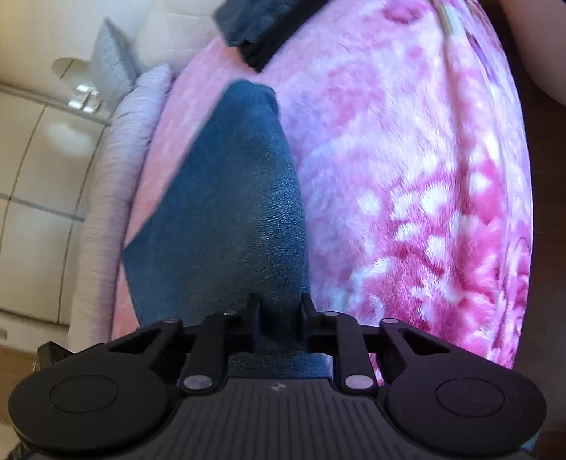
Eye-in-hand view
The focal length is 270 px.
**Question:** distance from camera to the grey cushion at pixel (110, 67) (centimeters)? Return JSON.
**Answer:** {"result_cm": 68.5}

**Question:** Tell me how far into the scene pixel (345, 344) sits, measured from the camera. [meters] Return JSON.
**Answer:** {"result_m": 0.073}

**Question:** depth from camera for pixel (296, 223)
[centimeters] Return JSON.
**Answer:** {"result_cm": 13.5}

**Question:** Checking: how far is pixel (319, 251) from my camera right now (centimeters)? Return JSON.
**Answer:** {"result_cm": 18.6}

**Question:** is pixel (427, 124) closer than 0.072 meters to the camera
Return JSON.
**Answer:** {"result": false}

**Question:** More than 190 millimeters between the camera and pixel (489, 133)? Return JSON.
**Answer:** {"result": false}

